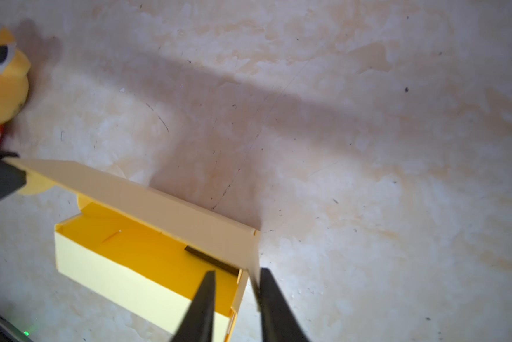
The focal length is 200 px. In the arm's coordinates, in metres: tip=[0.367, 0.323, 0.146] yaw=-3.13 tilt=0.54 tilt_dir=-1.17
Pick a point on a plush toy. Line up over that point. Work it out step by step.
Plush toy: at (2, 60)
Where the gripper would land: (259, 222)
Error right in the picture ≈ -0.303 m
Error up in the picture ≈ 0.181 m
Picture right, in the arm's axes = (cos(yaw), sin(yaw)) = (cos(-3.13), sin(-3.13)) = (-1.000, -0.012)
Picture up, in the arm's axes = (-sin(yaw), cos(yaw)) = (0.012, -1.000)
Move = error right · picture right + error up · picture up = -0.303 · (-1.000, -0.012) + 0.181 · (0.012, -1.000) = (0.305, -0.177) m
New position = tip + move = (0.367, 0.323) + (0.305, -0.177) = (0.672, 0.146) m
Distance to move = √(0.305² + (-0.177)²) = 0.353 m
Lined up before the move (within 0.02 m)? 0.353 ≥ 0.02, so no
